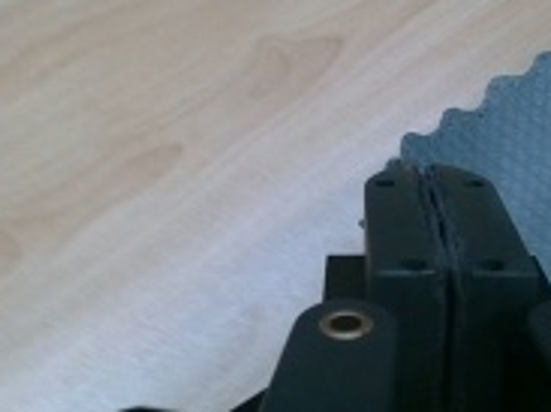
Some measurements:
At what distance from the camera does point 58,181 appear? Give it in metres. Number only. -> 0.201
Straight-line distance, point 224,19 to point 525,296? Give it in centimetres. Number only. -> 18.0
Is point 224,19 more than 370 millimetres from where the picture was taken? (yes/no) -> no
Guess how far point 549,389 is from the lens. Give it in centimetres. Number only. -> 6.1
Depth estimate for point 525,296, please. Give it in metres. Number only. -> 0.071
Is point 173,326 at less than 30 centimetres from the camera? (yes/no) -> yes
